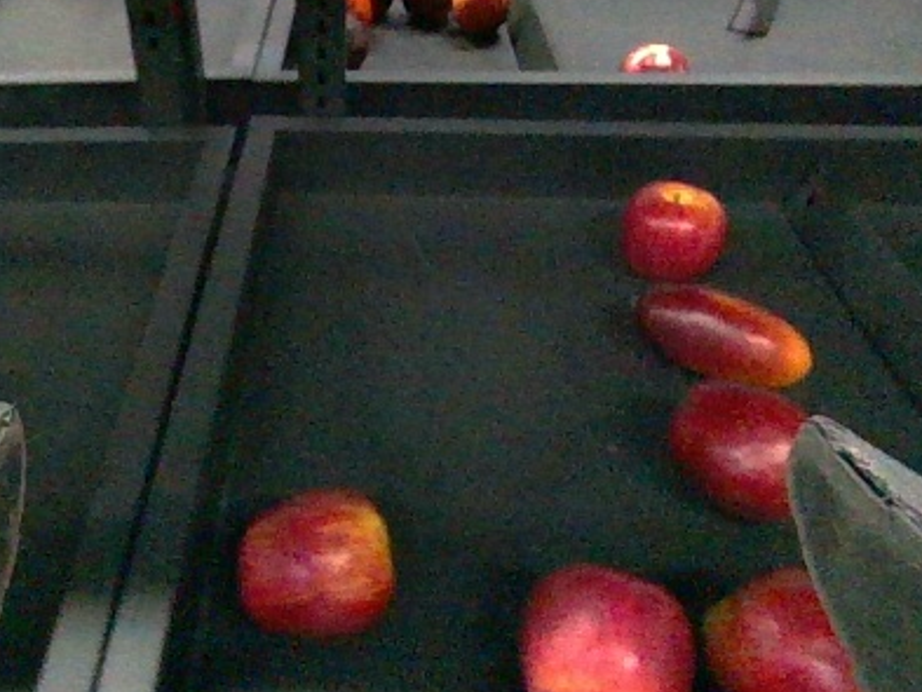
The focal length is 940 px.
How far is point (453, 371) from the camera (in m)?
0.696
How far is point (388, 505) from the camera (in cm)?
58.9
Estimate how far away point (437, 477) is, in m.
0.609
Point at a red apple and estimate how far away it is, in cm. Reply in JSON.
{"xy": [317, 559], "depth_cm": 48.9}
